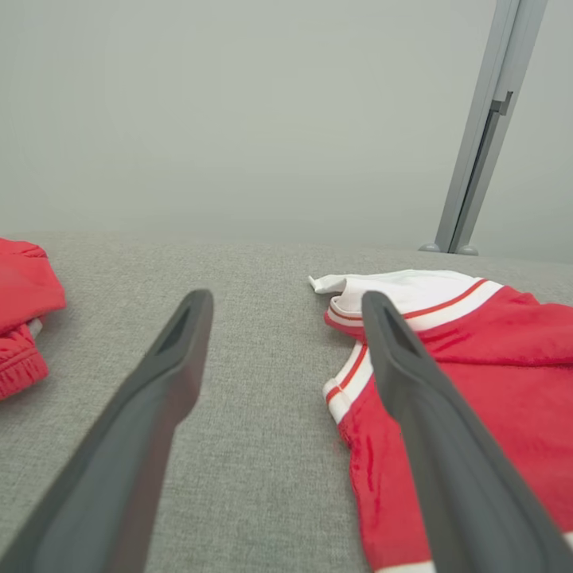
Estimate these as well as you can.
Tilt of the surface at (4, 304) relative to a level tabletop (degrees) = 16°
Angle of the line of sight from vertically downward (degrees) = 56°
